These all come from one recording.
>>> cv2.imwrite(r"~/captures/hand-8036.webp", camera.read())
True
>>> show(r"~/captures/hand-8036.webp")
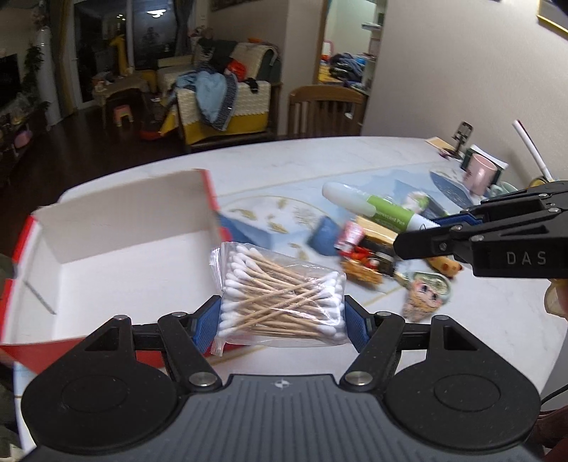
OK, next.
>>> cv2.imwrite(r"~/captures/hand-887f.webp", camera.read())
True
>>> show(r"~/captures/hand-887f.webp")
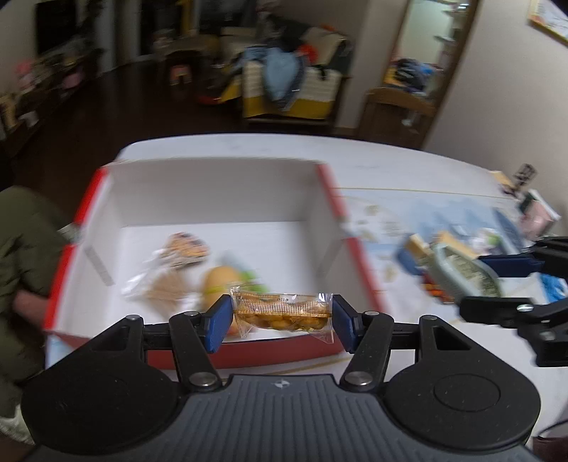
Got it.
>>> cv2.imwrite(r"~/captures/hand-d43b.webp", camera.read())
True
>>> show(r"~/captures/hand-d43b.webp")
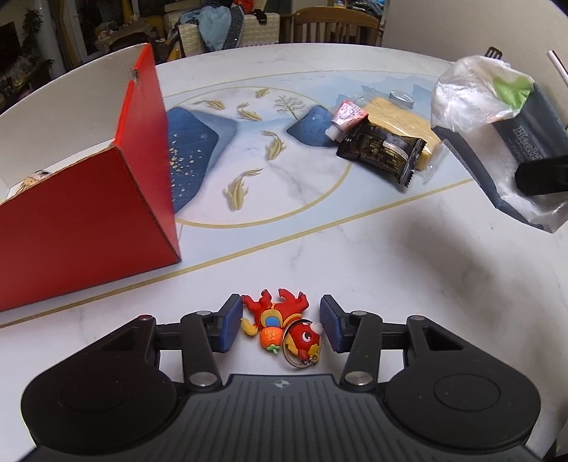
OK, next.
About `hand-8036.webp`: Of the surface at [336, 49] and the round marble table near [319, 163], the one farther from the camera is the surface at [336, 49].
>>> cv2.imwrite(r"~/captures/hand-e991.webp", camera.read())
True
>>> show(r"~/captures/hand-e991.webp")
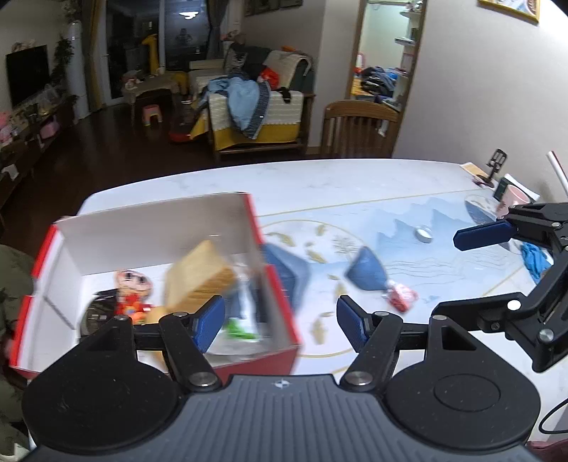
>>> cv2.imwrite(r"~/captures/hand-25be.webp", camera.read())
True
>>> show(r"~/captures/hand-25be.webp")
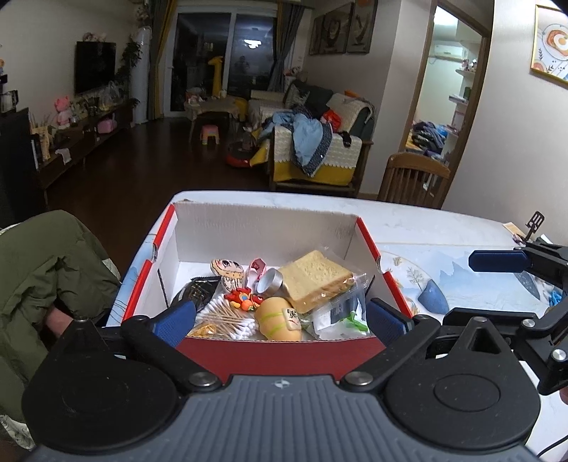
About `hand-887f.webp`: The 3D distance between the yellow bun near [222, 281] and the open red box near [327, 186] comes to 0.159 m.
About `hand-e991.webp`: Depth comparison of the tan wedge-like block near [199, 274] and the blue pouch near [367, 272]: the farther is the blue pouch.
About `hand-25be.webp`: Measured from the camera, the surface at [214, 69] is 3.809 m away.
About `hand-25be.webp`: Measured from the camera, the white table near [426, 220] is 0.671 m away.
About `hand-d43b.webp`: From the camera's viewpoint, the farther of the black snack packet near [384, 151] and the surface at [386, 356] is the black snack packet near [384, 151].
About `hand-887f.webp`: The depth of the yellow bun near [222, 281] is 0.265 m.
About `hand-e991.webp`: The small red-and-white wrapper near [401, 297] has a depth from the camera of 0.336 m.
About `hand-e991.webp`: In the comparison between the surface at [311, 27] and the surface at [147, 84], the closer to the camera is the surface at [311, 27].
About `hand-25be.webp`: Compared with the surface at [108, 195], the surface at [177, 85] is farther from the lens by 2.030 m.
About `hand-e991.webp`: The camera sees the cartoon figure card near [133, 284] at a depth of 0.304 m.
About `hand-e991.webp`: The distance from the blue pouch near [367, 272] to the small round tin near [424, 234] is 0.167 m.
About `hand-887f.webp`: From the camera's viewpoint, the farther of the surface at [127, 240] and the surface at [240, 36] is the surface at [240, 36].
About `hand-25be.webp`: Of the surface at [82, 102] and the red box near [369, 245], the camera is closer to the red box near [369, 245].
